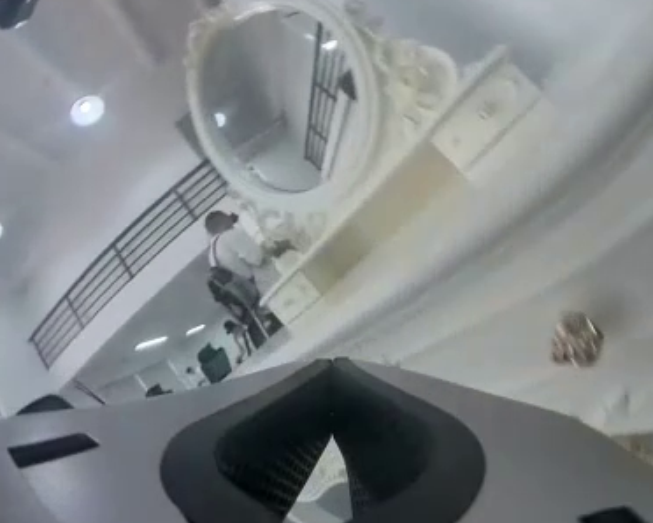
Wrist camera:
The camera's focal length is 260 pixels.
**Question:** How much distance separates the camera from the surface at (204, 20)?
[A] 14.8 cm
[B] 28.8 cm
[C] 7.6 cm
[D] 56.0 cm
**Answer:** D

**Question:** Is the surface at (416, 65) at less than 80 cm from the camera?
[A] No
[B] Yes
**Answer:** B

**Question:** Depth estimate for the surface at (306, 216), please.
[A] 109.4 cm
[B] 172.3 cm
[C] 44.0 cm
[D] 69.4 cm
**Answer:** D

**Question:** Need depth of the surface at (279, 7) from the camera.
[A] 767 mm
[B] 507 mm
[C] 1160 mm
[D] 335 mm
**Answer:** B

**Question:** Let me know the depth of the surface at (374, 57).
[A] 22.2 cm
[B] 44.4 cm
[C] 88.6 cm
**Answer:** B

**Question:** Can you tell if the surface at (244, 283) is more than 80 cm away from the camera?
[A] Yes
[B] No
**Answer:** A

